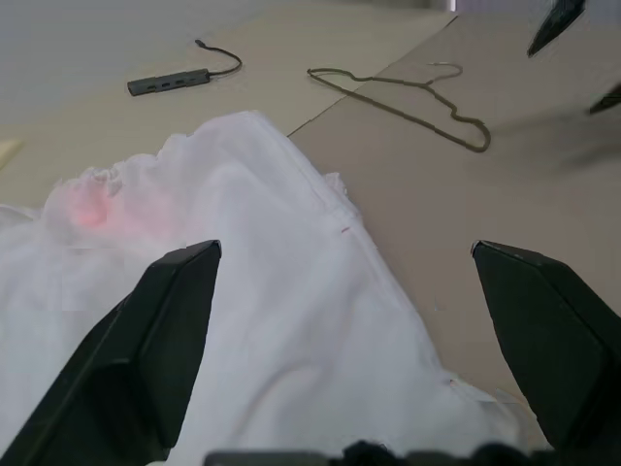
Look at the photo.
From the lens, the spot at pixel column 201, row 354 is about 8.7 centimetres away.
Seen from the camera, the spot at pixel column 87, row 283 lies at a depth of 25.6 centimetres.
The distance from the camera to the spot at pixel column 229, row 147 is 27.9 centimetres.
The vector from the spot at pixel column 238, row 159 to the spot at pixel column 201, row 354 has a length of 20.9 centimetres.
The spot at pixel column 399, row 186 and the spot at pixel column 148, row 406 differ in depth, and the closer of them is the spot at pixel column 148, row 406.
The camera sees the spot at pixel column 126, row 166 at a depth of 29.7 centimetres.
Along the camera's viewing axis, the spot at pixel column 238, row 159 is 27.8 centimetres out.
